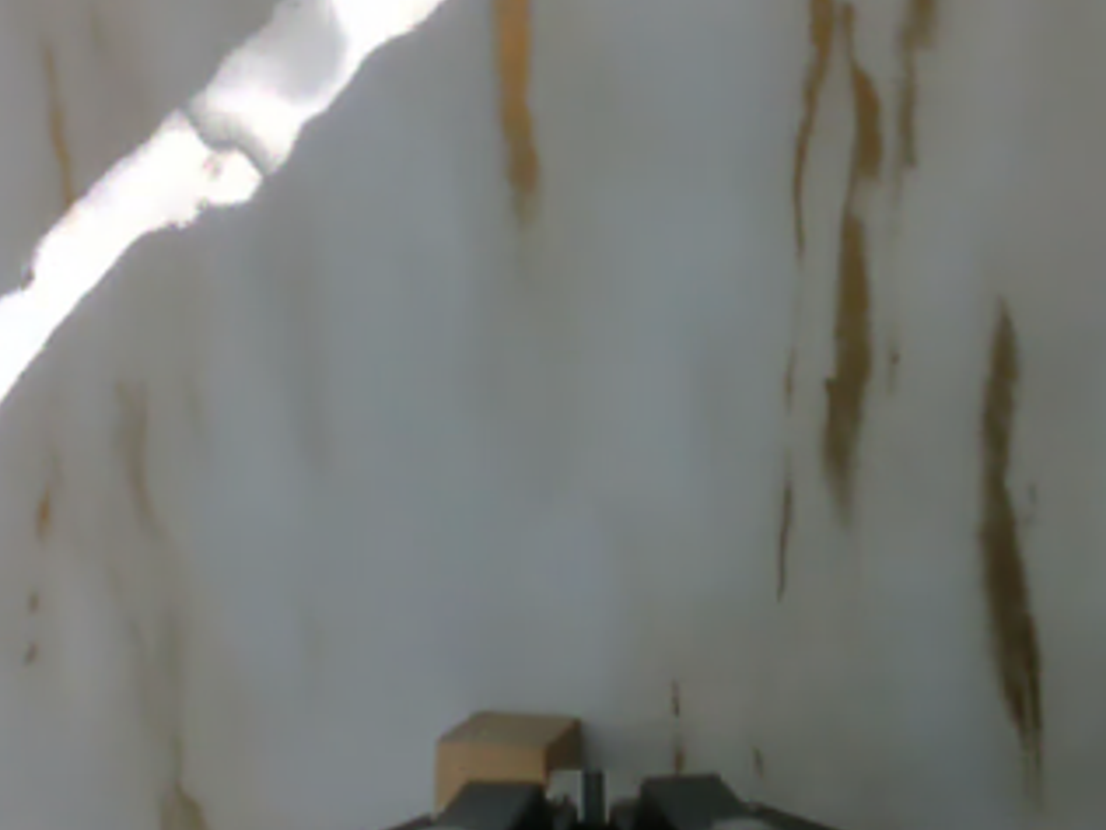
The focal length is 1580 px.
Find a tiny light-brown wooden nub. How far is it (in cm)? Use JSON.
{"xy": [505, 747], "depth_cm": 26.2}
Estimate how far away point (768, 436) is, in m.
0.27
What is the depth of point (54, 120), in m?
0.31
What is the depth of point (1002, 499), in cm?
25.5
